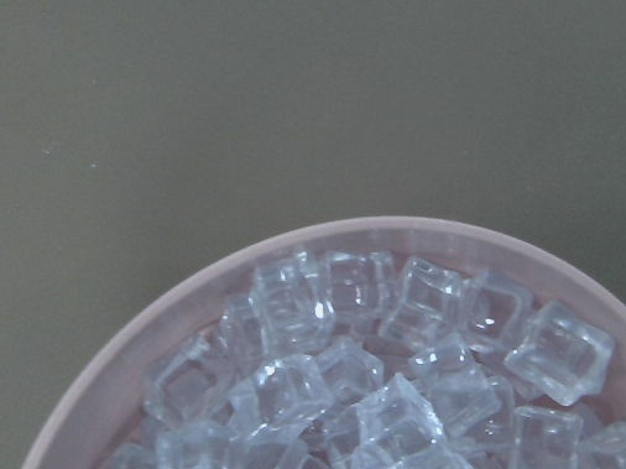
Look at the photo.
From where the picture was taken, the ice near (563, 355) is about 0.185 m away.
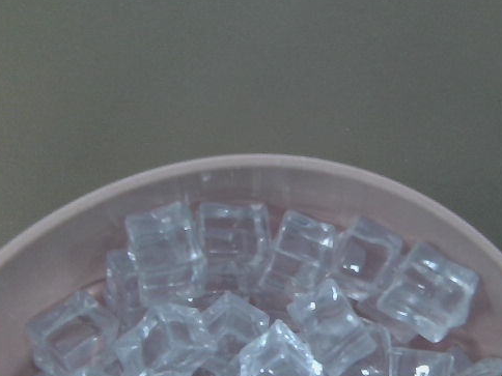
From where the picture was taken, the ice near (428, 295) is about 0.163 m away.
